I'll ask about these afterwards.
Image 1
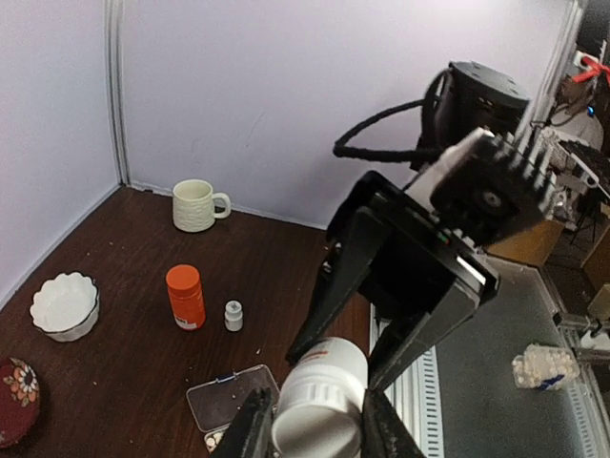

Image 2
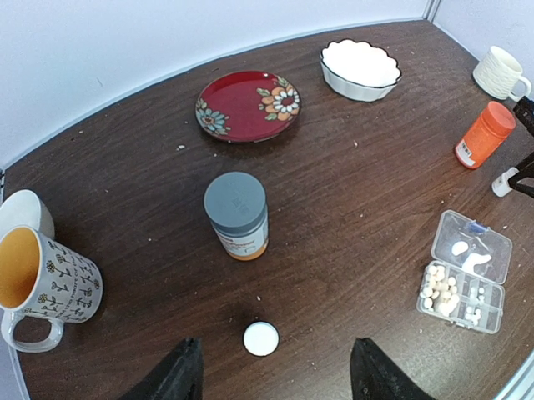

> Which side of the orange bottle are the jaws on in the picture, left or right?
left
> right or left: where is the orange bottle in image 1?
left
